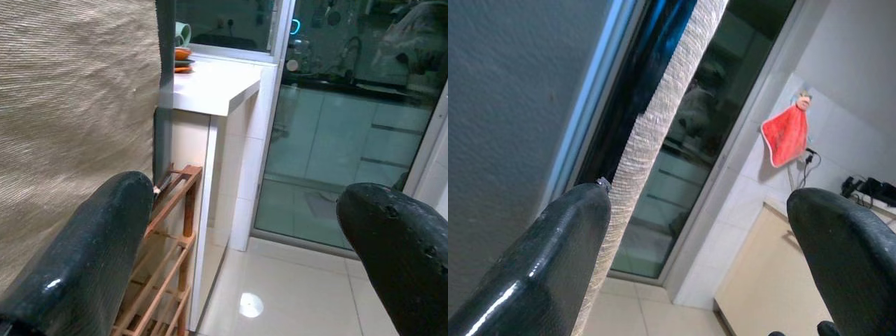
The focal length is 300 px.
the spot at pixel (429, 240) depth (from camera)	6.5 centimeters
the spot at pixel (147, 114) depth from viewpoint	40.0 centimeters
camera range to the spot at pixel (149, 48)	36.8 centimeters
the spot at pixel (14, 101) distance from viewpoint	20.6 centimeters
